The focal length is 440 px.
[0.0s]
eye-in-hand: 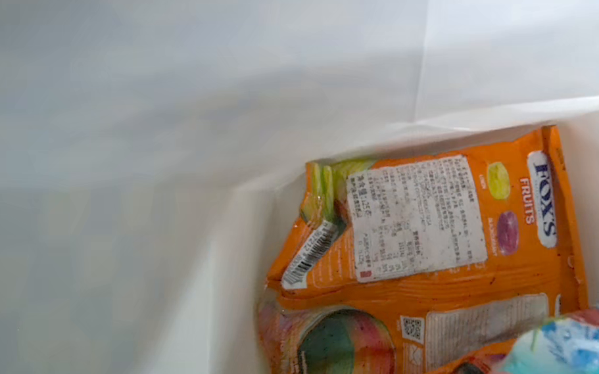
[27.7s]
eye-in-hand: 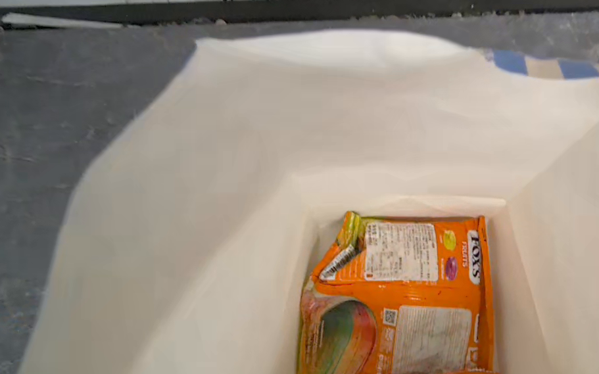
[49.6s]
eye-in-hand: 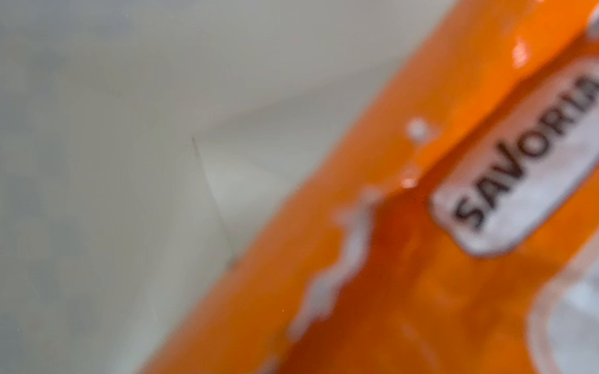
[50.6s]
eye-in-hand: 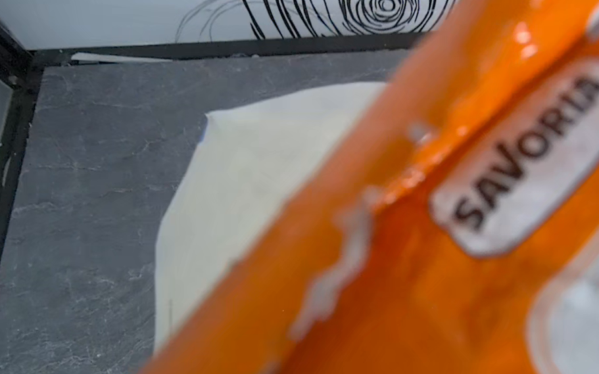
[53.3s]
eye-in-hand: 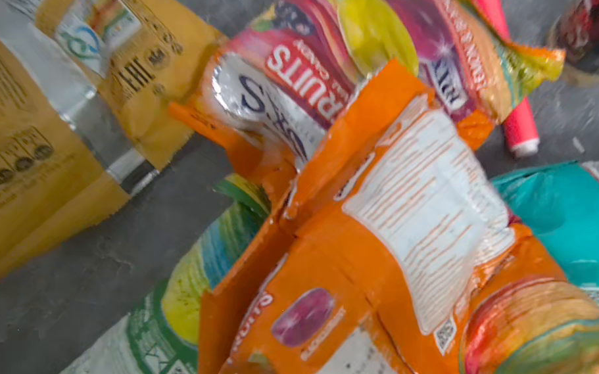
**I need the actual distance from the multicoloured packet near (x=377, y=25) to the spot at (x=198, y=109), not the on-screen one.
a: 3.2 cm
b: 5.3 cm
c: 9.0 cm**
c

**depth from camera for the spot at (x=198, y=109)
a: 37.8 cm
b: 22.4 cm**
b

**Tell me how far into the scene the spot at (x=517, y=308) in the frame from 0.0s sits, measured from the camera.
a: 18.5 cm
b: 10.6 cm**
a

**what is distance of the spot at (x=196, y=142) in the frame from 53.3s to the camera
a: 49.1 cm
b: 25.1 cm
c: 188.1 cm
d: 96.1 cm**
b

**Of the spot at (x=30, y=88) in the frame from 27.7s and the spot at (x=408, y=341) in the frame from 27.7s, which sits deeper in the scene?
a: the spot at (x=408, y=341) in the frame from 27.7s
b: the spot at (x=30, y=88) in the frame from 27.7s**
b

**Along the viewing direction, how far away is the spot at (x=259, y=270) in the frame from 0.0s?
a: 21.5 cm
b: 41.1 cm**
a

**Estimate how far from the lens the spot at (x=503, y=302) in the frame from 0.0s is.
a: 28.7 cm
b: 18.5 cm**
b

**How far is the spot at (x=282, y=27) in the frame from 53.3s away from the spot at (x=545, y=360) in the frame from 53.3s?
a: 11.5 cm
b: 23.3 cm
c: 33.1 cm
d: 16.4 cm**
d

